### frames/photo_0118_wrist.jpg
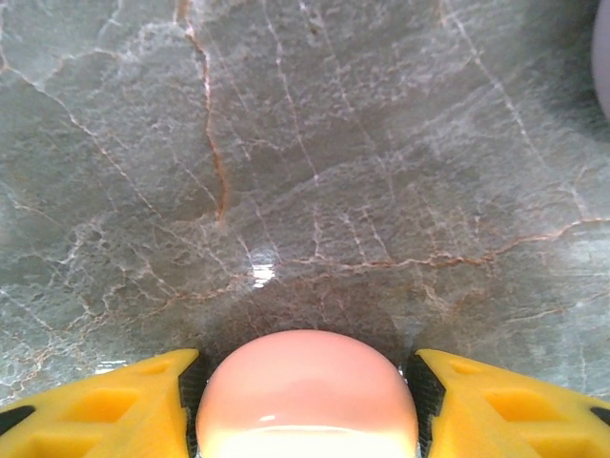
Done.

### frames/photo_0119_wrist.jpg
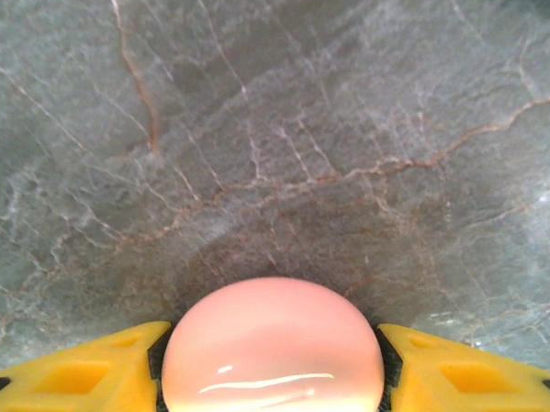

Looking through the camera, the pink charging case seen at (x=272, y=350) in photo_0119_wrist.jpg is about 2.7 inches away.
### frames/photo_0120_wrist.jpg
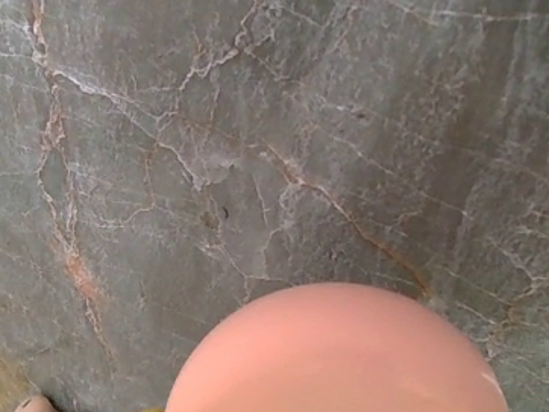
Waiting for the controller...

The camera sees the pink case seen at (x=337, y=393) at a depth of 2.7 inches.
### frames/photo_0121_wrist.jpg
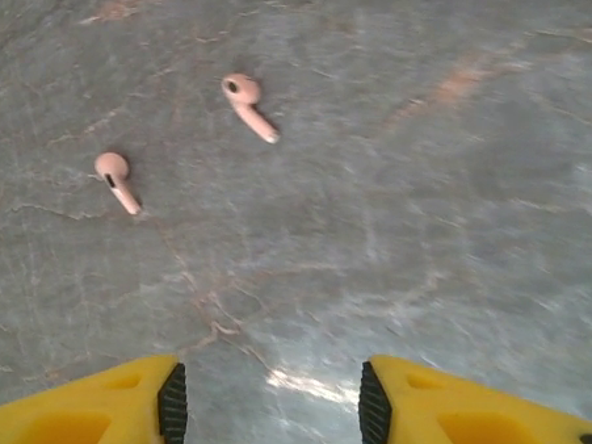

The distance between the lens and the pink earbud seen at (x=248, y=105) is 8.6 inches.
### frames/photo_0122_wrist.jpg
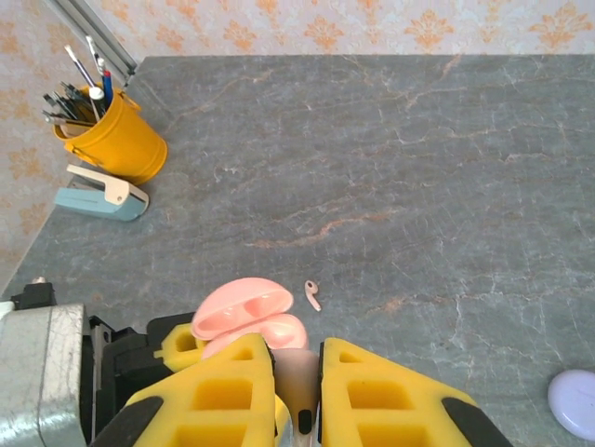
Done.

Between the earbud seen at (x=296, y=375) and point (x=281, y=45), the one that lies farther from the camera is point (x=281, y=45).
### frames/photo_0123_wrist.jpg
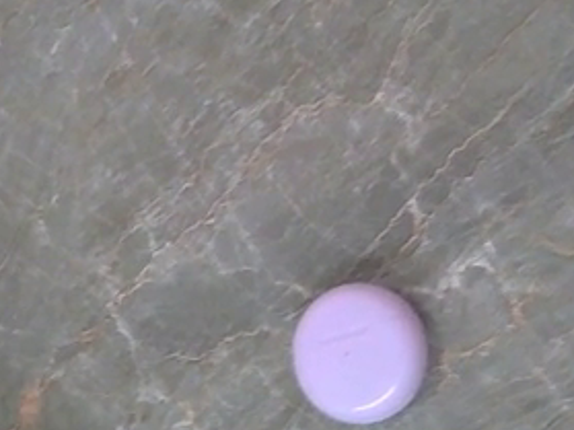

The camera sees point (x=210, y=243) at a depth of 13.1 inches.
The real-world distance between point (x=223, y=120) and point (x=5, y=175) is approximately 4.7 inches.
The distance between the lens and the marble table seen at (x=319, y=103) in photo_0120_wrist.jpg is 4.1 inches.
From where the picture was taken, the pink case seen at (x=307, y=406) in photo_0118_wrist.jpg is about 2.7 inches away.
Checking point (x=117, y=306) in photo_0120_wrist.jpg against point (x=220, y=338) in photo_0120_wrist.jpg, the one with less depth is point (x=220, y=338) in photo_0120_wrist.jpg.
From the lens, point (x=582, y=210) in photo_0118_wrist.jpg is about 2.8 inches away.
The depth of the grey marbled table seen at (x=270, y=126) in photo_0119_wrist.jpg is 2.6 inches.
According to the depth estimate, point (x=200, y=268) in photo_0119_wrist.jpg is 3.2 inches from the camera.
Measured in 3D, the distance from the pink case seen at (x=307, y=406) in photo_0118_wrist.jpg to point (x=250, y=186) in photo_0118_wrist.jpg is 1.7 inches.
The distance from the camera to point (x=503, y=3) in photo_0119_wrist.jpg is 2.3 inches.
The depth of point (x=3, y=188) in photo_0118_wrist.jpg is 2.9 inches.
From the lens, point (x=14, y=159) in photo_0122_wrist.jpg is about 22.9 inches away.
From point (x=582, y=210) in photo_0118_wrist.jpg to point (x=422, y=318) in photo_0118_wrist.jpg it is 1.5 inches.
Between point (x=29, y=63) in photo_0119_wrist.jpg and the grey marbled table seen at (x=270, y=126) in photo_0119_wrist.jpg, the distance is 1.7 inches.
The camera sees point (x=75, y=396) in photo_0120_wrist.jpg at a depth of 8.5 inches.
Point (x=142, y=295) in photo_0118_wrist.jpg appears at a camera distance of 3.3 inches.
